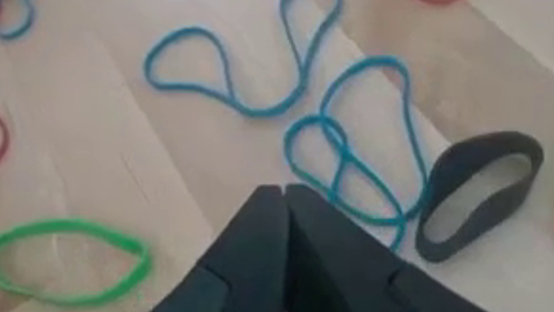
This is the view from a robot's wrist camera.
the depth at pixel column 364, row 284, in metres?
Roughly 0.074 metres

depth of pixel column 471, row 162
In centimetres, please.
Roughly 22.5 centimetres

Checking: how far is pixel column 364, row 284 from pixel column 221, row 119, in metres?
Roughly 0.198 metres

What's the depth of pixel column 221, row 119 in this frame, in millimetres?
Roughly 266 millimetres

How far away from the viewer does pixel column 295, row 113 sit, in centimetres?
Roughly 25.9 centimetres

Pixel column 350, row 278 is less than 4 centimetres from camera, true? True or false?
False

